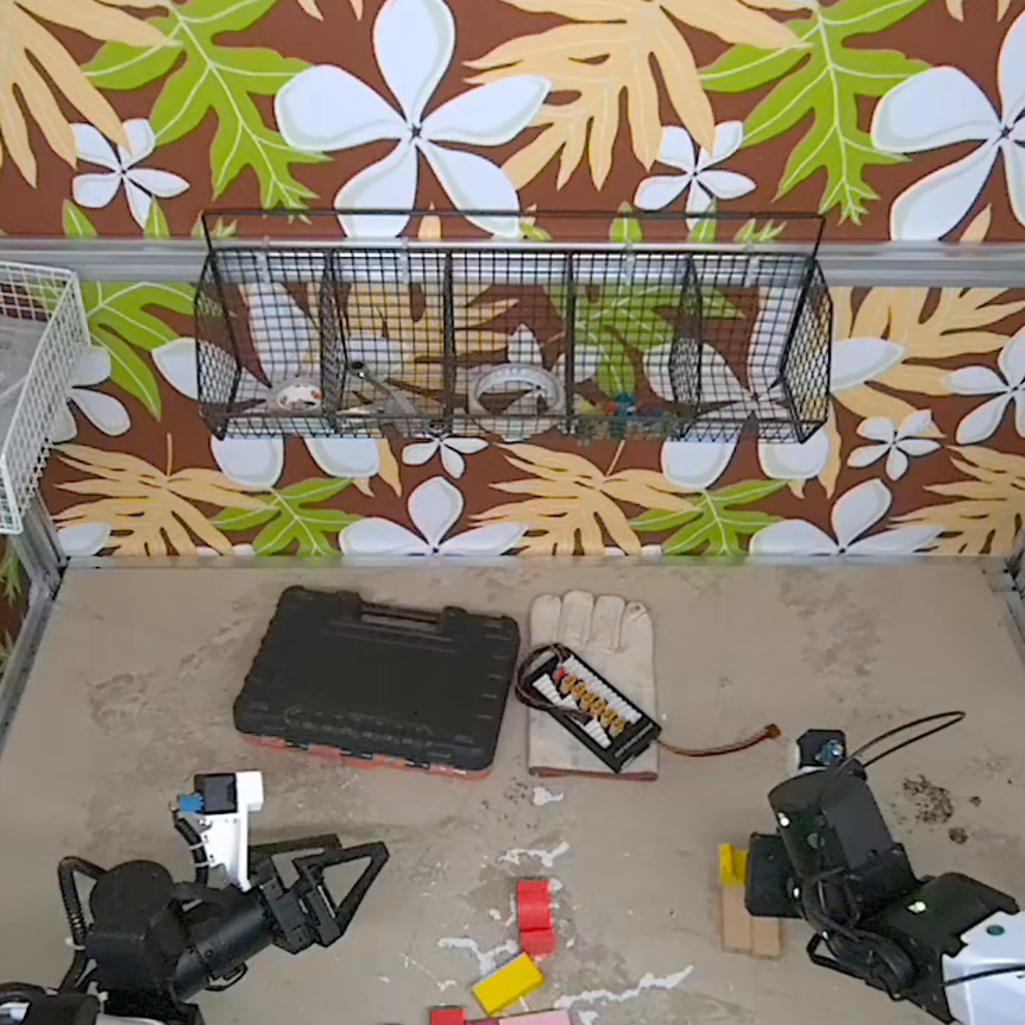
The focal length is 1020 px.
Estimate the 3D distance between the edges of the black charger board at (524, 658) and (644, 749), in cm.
16.1
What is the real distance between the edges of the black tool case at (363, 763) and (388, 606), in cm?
19.6
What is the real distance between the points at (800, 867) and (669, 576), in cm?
58.2
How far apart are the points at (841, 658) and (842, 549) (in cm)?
18.5
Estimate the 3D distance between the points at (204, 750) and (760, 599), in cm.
65.4
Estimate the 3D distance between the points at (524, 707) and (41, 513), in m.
0.626
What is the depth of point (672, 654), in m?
1.145
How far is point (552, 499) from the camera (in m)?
1.200
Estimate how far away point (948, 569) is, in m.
1.249
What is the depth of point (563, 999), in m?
0.900
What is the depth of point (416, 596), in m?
1.192
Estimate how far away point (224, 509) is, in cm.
120.8
